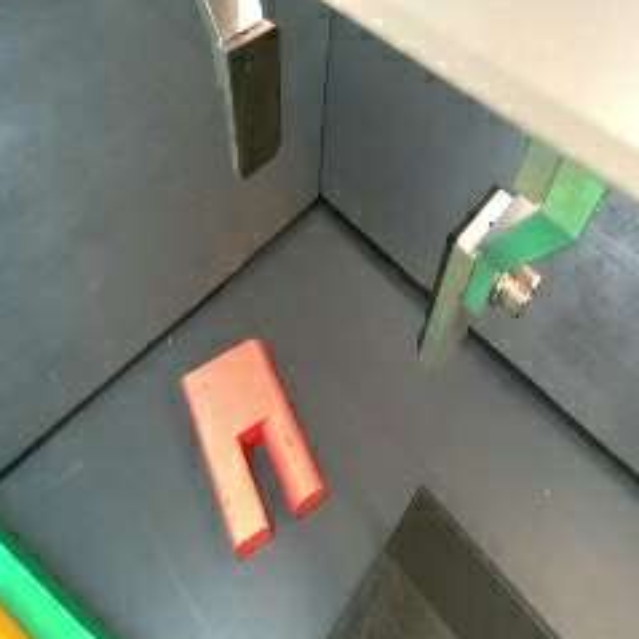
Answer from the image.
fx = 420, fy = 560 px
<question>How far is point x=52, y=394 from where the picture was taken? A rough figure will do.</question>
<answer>293 millimetres</answer>
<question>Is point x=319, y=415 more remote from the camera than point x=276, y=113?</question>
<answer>Yes</answer>
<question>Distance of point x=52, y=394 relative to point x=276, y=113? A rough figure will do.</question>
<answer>231 millimetres</answer>
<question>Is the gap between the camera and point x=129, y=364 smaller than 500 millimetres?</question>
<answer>Yes</answer>
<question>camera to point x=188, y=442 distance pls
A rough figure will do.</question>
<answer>300 millimetres</answer>
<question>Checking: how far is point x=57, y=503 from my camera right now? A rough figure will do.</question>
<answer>277 millimetres</answer>
